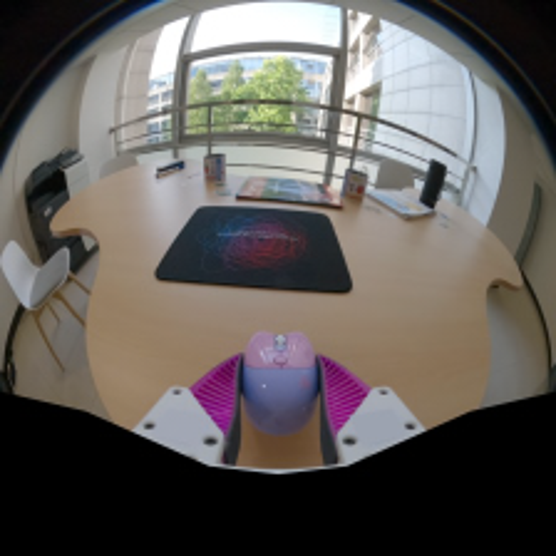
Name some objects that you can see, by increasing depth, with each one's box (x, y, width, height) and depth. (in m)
- black mouse pad: [156, 206, 196, 87]; 0.361 m
- colorful box: [343, 169, 24, 30]; 0.551 m
- colorful box: [204, 154, 22, 27]; 0.602 m
- open book: [367, 189, 67, 29]; 0.619 m
- white chair: [99, 154, 40, 25]; 1.125 m
- white chair: [375, 159, 40, 30]; 1.299 m

